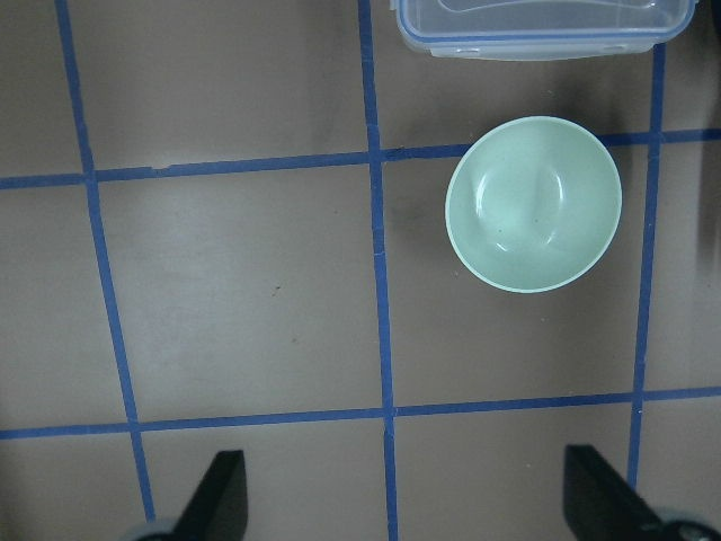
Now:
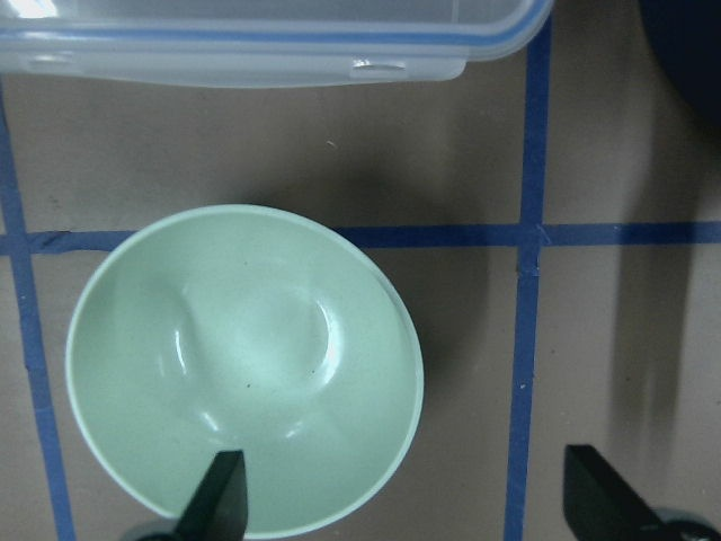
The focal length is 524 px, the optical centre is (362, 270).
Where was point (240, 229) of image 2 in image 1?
[511, 137]
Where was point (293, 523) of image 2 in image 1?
[549, 285]
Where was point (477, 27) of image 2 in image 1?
[660, 29]
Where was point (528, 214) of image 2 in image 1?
[654, 126]
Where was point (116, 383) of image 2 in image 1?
[451, 220]
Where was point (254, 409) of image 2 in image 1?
[503, 244]
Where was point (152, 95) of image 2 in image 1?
[456, 70]
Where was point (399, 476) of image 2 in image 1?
[580, 282]
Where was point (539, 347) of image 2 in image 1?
[659, 201]
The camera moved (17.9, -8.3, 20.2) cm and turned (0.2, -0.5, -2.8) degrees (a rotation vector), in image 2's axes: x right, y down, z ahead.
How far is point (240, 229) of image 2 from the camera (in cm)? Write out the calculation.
In image 1: (511, 137)
Lens distortion: small
Corrected for the turn = (511, 137) rotated by (-0.2, 0.5, 2.8) degrees = (522, 146)
Shift in x = 522 − 240 = 282 px
Pixels from centre = 522 − 362 = 160 px
Depth = (focal length × move right − pixels from centre × move ahead) / shift = (524 × 17.9 − 160 × 20.2) / 282 = (9379.6 − 3232) / 282 = 6147.6 / 282 = 21.8 cm
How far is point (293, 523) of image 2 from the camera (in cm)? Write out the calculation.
In image 1: (549, 285)
Lens distortion: small
Corrected for the turn = (549, 285) rotated by (-0.2, 0.5, 2.8) degrees = (553, 296)
Shift in x = 553 − 293 = 260 px
Pixels from centre = 553 − 362 = 191 px
Depth = (focal length × move right − pixels from centre × move ahead) / shift = (524 × 17.9 − 191 × 20.2) / 260 = (9379.6 − 3858.2) / 260 = 5521.4 / 260 = 21.2 cm
